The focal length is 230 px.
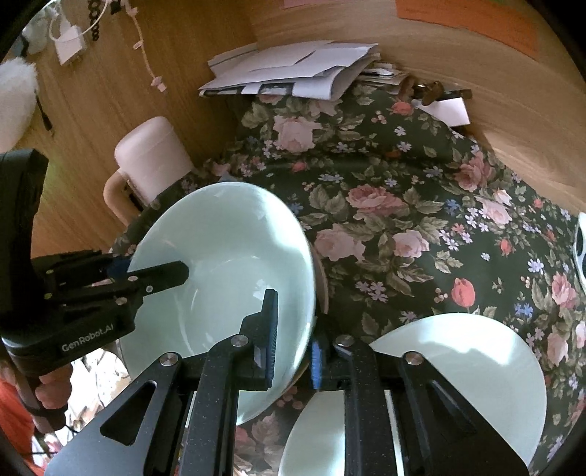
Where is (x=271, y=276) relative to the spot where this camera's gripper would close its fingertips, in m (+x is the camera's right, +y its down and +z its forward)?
(-0.011, -0.014, 0.018)

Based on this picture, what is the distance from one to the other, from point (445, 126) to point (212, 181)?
0.961 feet

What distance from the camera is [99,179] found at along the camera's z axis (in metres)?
0.216

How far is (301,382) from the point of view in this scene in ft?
0.450

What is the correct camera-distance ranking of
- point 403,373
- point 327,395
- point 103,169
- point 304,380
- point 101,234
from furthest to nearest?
point 101,234 → point 103,169 → point 304,380 → point 327,395 → point 403,373

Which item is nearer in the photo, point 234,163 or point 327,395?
point 327,395

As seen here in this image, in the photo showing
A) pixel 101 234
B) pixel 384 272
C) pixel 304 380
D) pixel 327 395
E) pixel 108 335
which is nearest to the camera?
pixel 108 335

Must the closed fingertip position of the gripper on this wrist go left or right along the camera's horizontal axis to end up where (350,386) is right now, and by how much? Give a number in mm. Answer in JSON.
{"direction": "right", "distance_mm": 18}

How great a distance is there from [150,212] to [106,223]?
101 mm

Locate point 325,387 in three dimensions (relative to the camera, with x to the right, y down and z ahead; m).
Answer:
(0.013, 0.050, 0.065)

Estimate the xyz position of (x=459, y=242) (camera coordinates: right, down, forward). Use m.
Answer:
(0.168, 0.000, 0.174)

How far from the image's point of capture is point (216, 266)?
0.169m

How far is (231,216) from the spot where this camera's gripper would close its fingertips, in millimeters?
69

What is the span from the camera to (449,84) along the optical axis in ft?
0.624

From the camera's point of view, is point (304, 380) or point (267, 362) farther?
point (304, 380)

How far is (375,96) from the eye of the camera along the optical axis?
0.596ft

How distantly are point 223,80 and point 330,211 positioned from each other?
0.225m

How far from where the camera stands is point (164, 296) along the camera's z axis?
0.160 metres

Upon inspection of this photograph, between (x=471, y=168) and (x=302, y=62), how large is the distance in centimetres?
23.1

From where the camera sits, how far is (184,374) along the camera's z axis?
6.5 cm

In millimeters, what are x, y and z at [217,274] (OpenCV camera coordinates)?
(-53, 24, 168)

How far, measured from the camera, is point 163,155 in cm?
21.4

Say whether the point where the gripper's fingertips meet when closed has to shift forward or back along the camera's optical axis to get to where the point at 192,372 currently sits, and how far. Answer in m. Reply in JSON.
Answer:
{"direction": "back", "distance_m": 0.063}

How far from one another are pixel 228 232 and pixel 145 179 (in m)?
0.150

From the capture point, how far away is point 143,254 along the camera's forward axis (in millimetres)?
148

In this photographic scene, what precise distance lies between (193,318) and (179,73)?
321 millimetres

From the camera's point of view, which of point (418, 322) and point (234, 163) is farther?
point (234, 163)
